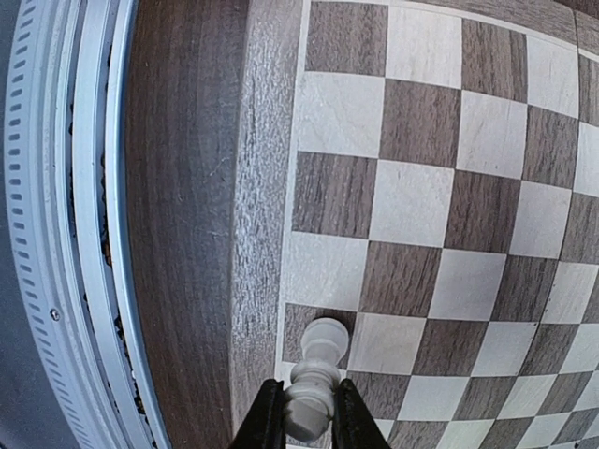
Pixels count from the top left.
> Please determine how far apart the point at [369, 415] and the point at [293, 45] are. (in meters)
I'd say 0.123 meters.
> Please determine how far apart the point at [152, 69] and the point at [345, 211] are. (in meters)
I'd say 0.124 meters.
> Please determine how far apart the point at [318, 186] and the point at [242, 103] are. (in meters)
I'd say 0.043 meters.
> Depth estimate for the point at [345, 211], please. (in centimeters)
11.7 centimeters.
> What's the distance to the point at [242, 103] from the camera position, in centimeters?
Its depth is about 11.5 centimeters.
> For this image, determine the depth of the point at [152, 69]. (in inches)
5.5 inches or so.
